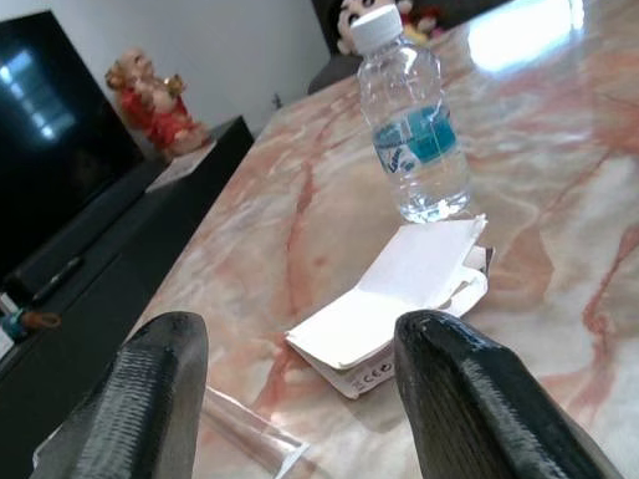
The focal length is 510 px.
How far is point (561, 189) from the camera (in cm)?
31.5
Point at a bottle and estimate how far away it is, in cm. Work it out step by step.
Pixel: (405, 111)
Endpoints: (370, 124), (445, 103)
Size in pixels = sqrt((445 - 370)**2 + (124 - 103)**2) = 78 px
Physical size ~ 4.8 cm
Distance = focal length * physical size / size in pixels = 510 * 4.8 / 78 = 31.4 cm
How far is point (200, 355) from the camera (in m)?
0.096
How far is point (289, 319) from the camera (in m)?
0.347
